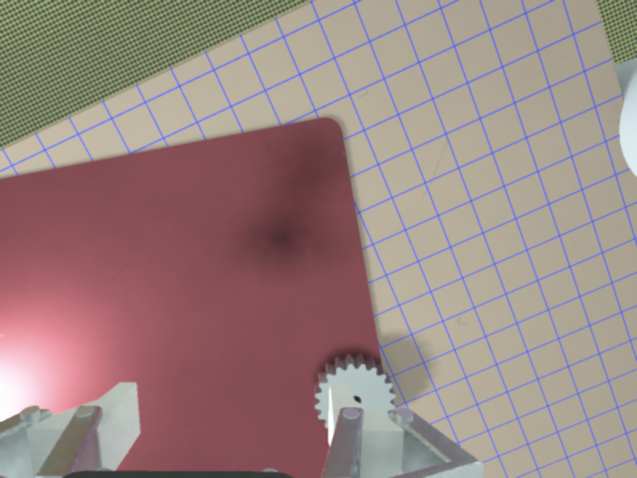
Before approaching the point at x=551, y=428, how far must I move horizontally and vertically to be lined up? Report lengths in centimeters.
right 18.8 cm, down 9.9 cm

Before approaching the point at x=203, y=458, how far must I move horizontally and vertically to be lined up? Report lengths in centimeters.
left 4.8 cm, down 11.5 cm

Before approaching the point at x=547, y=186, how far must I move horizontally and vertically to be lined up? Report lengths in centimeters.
right 16.8 cm, up 6.5 cm

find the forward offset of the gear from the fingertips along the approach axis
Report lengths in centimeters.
around 10.6 cm

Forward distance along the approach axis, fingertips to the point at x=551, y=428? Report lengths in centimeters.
around 12.3 cm

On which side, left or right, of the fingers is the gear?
right

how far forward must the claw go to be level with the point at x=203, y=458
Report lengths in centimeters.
around 11.7 cm

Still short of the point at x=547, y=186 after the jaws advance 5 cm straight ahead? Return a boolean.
true

